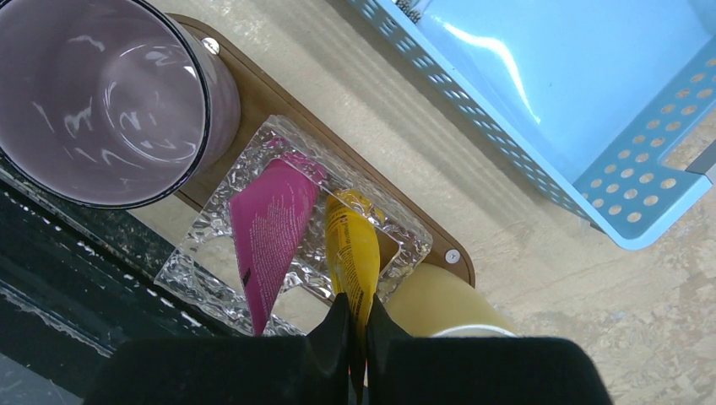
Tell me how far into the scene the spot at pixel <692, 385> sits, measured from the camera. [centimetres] Maybe 37.9cm.
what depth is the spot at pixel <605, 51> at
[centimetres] About 27.5cm.
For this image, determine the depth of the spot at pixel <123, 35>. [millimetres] It's about 186mm away.
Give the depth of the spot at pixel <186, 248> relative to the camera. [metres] The camera is 0.169m from the spot at pixel <186, 248>.
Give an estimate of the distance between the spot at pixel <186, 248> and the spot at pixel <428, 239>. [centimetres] Looks like 11.6cm.
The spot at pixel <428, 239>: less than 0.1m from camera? no
